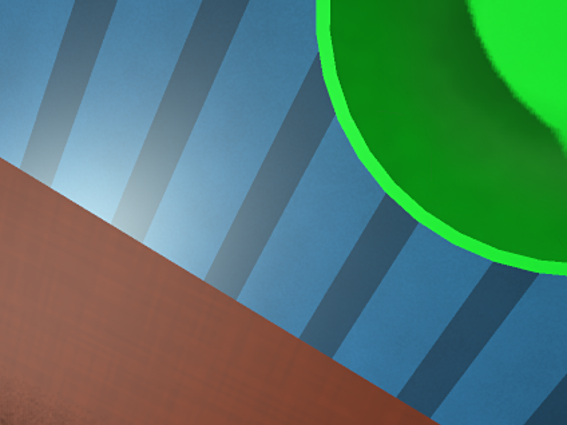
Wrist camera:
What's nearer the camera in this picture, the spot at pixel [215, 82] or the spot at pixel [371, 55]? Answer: The spot at pixel [371, 55].
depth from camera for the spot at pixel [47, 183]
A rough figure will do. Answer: Roughly 0.22 metres.
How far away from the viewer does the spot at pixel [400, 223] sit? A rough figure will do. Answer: Roughly 0.19 metres.
